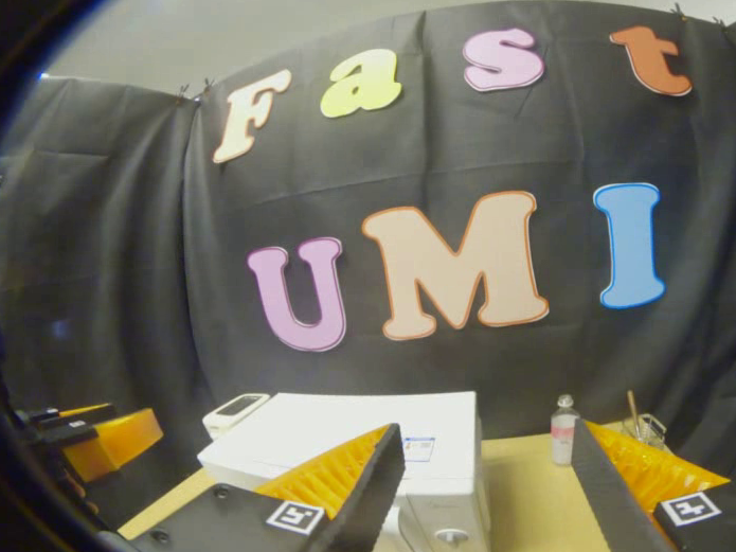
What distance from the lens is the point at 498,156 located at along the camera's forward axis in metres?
0.623

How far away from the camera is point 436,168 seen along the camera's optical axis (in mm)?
672

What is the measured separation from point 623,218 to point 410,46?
0.703 m

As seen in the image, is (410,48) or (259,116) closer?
(410,48)

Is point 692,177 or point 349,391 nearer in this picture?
point 692,177

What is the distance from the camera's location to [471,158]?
0.644 m

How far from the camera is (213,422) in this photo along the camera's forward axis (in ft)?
2.256

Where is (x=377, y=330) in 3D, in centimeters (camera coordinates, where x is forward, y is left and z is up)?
(76.2, -1.9, -13.6)

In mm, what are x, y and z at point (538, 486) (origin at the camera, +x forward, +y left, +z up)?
(486, -292, -475)

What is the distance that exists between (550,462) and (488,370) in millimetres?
279

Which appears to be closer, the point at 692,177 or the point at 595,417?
the point at 692,177

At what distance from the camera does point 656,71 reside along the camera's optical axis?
0.450 m

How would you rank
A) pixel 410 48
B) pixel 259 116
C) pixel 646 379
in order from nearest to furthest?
pixel 646 379, pixel 410 48, pixel 259 116

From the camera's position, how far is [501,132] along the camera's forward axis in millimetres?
618

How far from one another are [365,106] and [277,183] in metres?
0.296

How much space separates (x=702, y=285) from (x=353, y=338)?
82.7 centimetres

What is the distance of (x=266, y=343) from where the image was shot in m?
0.884

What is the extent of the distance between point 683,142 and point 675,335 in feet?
1.717

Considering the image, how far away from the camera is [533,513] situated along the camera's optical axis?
41.7 cm

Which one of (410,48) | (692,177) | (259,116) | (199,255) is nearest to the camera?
(692,177)

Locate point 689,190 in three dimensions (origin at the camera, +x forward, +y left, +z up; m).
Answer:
(0.472, -0.672, 0.235)

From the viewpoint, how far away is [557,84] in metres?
0.559

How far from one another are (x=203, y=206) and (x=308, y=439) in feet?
2.494
